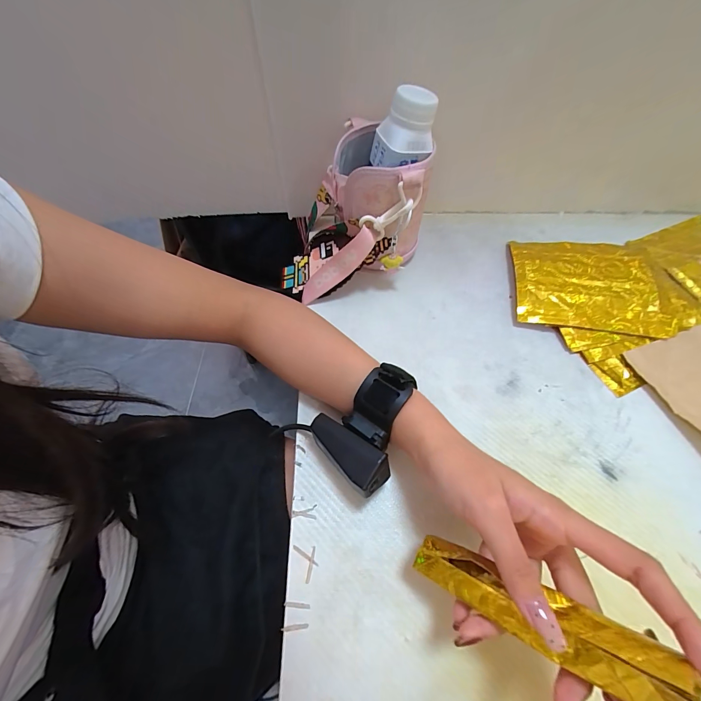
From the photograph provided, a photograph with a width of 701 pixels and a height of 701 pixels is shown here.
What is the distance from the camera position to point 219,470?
39.6 cm

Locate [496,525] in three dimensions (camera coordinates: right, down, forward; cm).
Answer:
(8.0, 9.5, 18.5)

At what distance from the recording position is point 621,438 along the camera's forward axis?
30.3 centimetres

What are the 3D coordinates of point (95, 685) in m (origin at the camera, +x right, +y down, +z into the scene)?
(-0.234, 0.307, 0.310)

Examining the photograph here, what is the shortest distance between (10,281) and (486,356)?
36.8 centimetres

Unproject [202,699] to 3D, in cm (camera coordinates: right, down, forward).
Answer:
(-16.1, 37.8, 36.7)

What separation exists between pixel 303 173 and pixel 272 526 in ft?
1.322

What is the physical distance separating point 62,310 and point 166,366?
3.177ft

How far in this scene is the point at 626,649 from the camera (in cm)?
14.8

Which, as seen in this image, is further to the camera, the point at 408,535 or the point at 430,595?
the point at 408,535

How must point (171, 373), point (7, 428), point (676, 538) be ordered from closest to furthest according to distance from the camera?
point (7, 428)
point (676, 538)
point (171, 373)

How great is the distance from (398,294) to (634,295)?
247 mm

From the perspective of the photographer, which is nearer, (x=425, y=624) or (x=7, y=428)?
(x=7, y=428)

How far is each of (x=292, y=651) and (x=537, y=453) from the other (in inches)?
9.51

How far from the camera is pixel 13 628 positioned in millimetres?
197

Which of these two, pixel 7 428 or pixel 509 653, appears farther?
pixel 509 653

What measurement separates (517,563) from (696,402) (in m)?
0.279

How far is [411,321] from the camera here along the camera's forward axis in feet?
1.223

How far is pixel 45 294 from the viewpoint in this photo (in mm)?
209

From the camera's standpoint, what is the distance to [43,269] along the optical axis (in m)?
0.201

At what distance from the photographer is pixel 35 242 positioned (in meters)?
0.191

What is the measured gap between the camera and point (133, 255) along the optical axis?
0.250 m

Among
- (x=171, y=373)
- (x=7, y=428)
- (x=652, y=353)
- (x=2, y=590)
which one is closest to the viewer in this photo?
(x=7, y=428)
